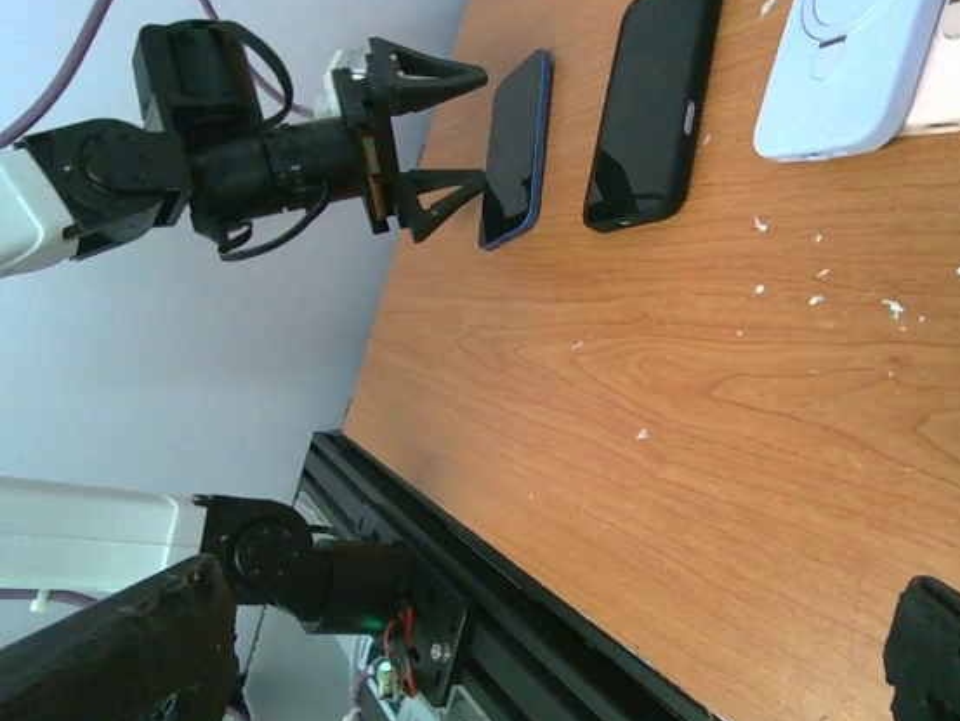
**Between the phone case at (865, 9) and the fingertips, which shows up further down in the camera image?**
the fingertips

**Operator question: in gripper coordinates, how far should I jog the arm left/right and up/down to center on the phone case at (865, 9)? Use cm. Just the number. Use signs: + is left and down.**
(-11.8, -7.4)

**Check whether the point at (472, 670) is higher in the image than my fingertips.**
no

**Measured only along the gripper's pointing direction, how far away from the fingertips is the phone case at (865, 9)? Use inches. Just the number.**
9.2

